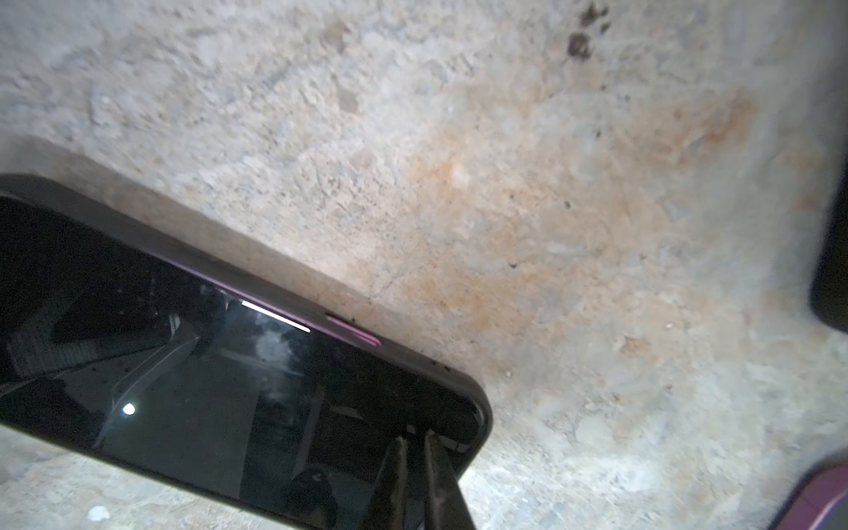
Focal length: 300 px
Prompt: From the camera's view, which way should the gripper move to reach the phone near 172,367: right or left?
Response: left

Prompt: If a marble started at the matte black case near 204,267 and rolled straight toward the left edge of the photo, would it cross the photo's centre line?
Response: no

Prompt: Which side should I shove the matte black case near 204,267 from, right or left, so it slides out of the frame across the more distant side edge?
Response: left

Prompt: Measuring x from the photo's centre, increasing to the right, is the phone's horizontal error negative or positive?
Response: negative

